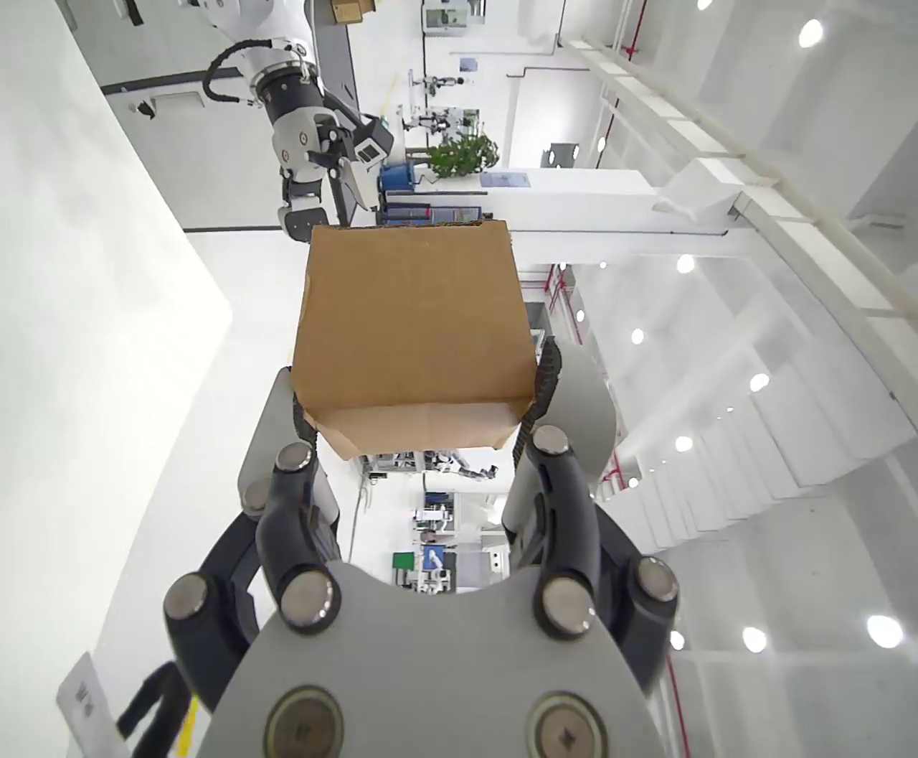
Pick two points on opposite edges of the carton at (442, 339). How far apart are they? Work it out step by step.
Physical size ~ 7.6 cm
Opposite edges: (296, 344), (531, 336)
Apparent size = sqrt((531 - 296)**2 + (344 - 336)**2) = 235 px
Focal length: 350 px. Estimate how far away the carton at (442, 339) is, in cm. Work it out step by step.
Depth = focal length * physical size / apparent size = 350 * 7.6 / 235 = 11.3 cm
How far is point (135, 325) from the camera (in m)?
0.57
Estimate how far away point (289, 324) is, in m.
2.56
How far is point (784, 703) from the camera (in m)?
3.14
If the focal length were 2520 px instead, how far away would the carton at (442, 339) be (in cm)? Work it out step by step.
Depth = focal length * physical size / apparent size = 2520 * 7.6 / 235 = 81.5 cm
